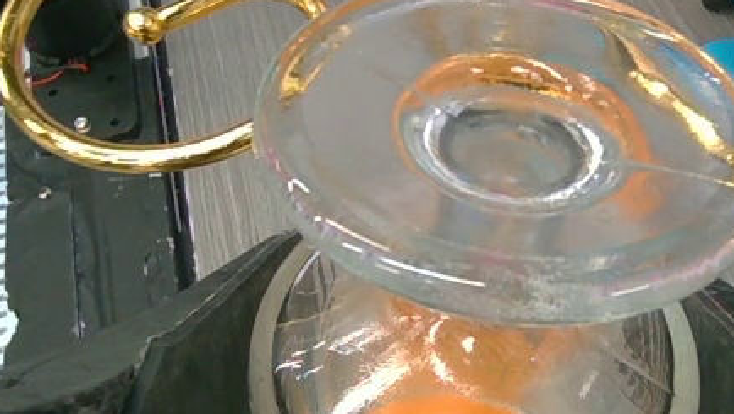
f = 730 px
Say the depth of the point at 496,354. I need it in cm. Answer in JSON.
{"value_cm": 9.2}

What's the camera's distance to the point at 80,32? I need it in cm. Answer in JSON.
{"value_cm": 53.9}

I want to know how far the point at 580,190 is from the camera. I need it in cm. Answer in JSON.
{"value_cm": 8.1}

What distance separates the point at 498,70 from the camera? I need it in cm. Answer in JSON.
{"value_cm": 9.4}

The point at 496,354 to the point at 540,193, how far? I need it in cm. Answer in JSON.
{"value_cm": 2.3}

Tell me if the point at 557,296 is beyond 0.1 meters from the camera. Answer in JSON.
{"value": false}

